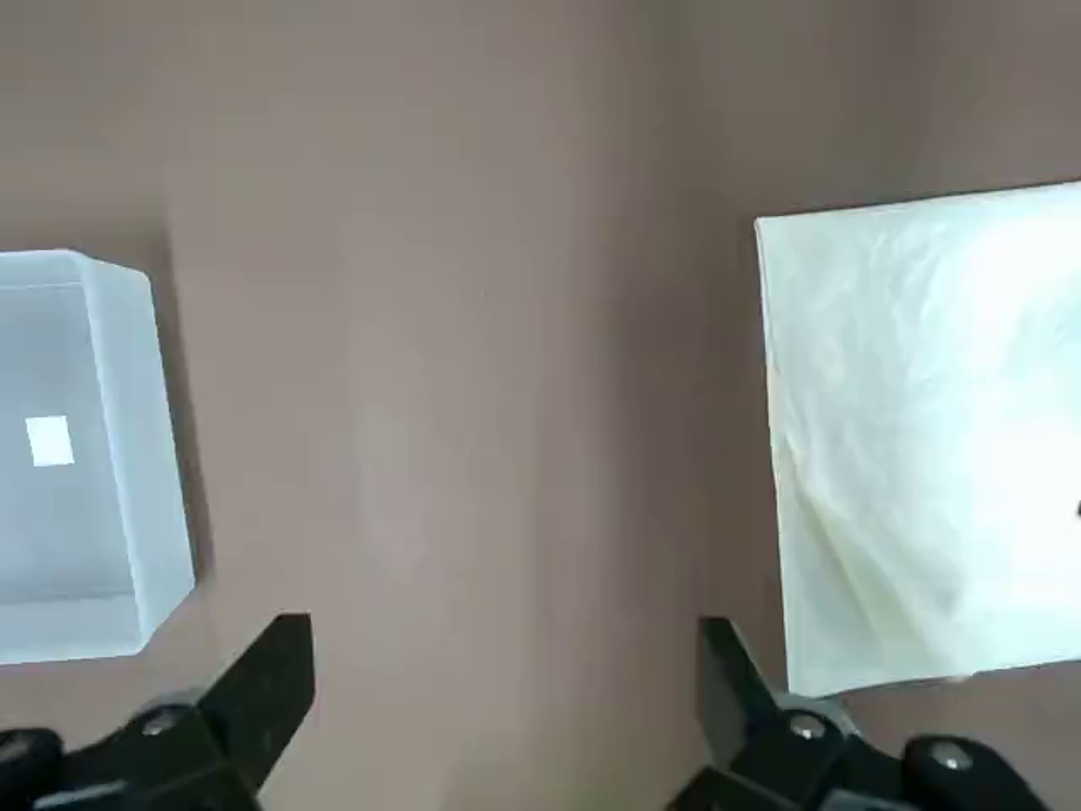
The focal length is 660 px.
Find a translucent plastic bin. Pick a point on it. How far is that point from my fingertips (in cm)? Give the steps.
Where the fingertips would meet: pixel (508, 627), depth ≈ 15.6 cm
Translucent plastic bin: pixel (95, 549), depth ≈ 61.3 cm
Forward = object depth - fingertip depth = 61.3 - 15.6 = 45.7 cm
Right of the fingertips ≈ -41.4 cm
Down from the fingertips ≈ 7.7 cm
Distance = sqrt(forward^2 + right^2 + down^2) = sqrt(45.7^2 + (-41.4)^2 + 7.7^2) = 62.1 cm
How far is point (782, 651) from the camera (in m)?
0.653
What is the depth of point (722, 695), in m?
0.117
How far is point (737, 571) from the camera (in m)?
0.639
